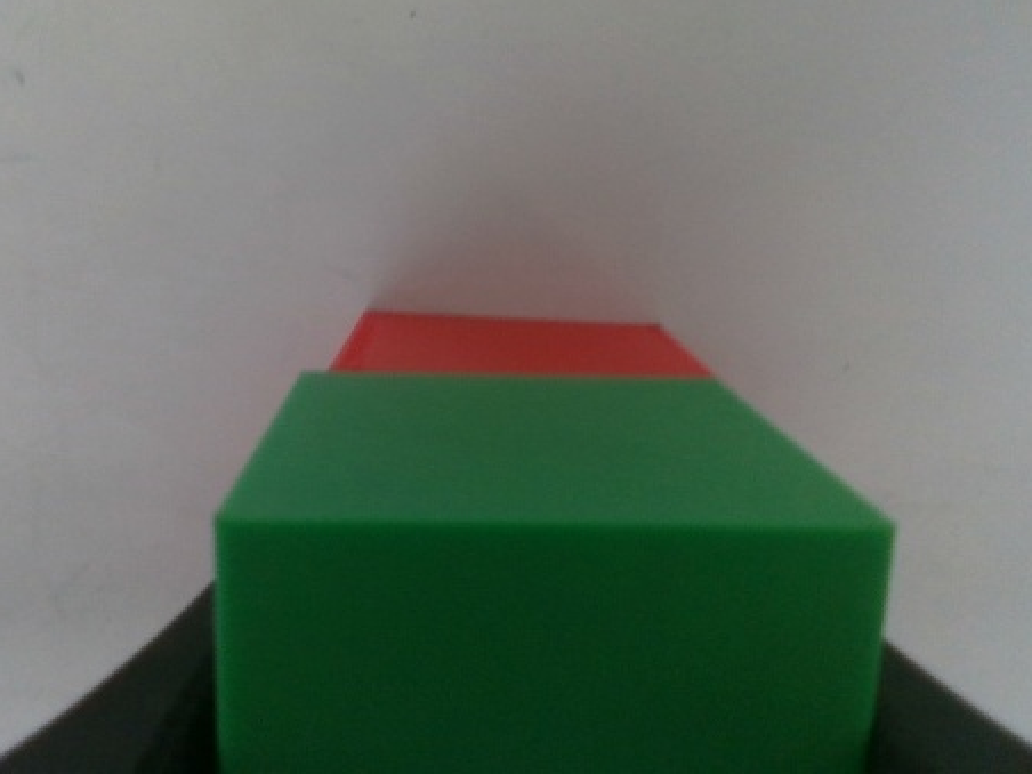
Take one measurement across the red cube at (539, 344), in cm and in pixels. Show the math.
Actual span: about 5.4 cm
Opposite edges: (346, 341), (686, 348)
Span in pixels = sqrt((686 - 346)^2 + (348 - 341)^2) = 340 px
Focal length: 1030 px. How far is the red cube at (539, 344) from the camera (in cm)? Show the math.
Distance from the camera = focal length * actual span / span in pixels = 1030 * 5.4 / 340 = 16.4 cm
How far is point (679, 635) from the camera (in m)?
0.08
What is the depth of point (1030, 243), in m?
0.17
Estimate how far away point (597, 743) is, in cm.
8.0
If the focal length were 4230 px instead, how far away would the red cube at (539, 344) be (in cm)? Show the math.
Distance from the camera = focal length * actual span / span in pixels = 4230 * 5.4 / 340 = 67.2 cm
